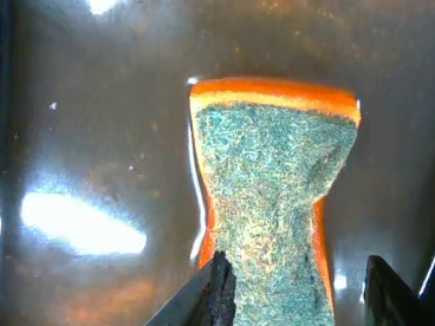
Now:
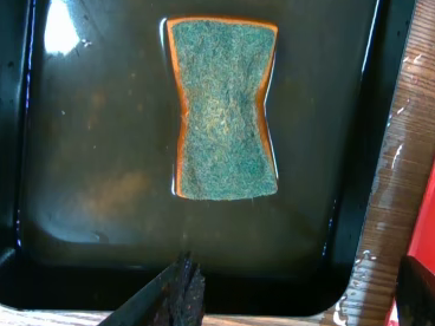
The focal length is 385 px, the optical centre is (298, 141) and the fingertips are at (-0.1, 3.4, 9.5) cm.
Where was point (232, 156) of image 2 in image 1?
[275, 297]
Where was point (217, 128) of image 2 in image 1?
[257, 263]
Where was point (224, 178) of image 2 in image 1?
[261, 323]
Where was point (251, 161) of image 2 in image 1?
[301, 297]
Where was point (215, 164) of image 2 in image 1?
[251, 305]
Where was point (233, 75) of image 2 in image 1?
[286, 187]
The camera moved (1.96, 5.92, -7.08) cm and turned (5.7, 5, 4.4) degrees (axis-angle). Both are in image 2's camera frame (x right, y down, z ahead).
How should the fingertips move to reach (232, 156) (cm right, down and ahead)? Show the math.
Same point in image 1: (275, 297)
Lens distortion: small
Corrected for the turn = (275, 297) rotated by (-5.7, -5, -4.4) degrees = (253, 348)
Shift in y = 348 - 156 = 192 px
Pixels from centre = 348 - 141 = 207 px
Depth = (focal length · move down - pixels from centre · move ahead) / shift = (385 · 5.92 - 207 · (-7.08)) / 192 = (2279.2 - (-1465.56)) / 192 = 3744.76 / 192 = 19.5 cm
Right of the camera = (x - centre x) · depth / focal length = (232 - 298) · 19.5 / 385 = -3.3 cm
Down from the camera = (y - centre y) · depth / focal length = (156 - 141) · 19.5 / 385 = 0.8 cm
From the fingertips = (right, down, depth) - fingertips = (-3.3, 0.8, 19.5) - (-0.1, 3.4, 9.5) = (-3.2, -2.6, 10.0) cm
Between the fingers? no
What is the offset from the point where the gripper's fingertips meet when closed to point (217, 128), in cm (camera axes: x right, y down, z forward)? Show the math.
Same point in image 1: (257, 263)
Lens distortion: small
Corrected for the turn = (257, 263) rotated by (-5.7, -5, -4.4) degrees = (232, 313)
Shift in y = 313 - 128 = 185 px
Pixels from centre = 313 - 141 = 172 px
Depth = (focal length · move down - pixels from centre · move ahead) / shift = (385 · 5.92 - 172 · (-7.08)) / 185 = (2279.2 - (-1217.76)) / 185 = 3496.96 / 185 = 18.9 cm
Right of the camera = (x - centre x) · depth / focal length = (217 - 298) · 18.9 / 385 = -4.0 cm
Down from the camera = (y - centre y) · depth / focal length = (128 - 141) · 18.9 / 385 = -0.6 cm
From the fingertips = (right, down, depth) - fingertips = (-4.0, -0.6, 18.9) - (-0.1, 3.4, 9.5) = (-3.9, -4.0, 9.4) cm
Between the fingers? no
